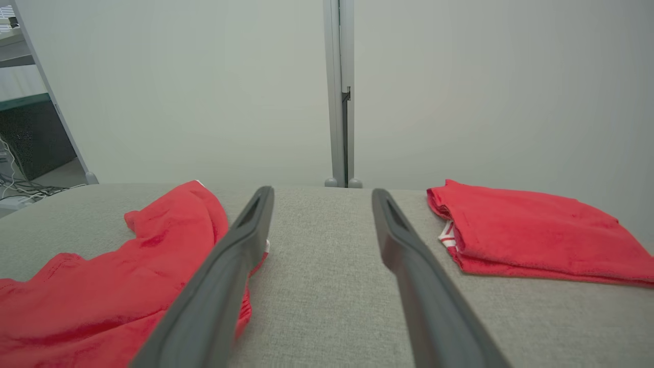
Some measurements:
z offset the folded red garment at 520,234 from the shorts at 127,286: 52 mm
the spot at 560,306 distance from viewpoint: 209 mm
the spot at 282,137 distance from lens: 720 mm
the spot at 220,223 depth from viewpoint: 290 mm
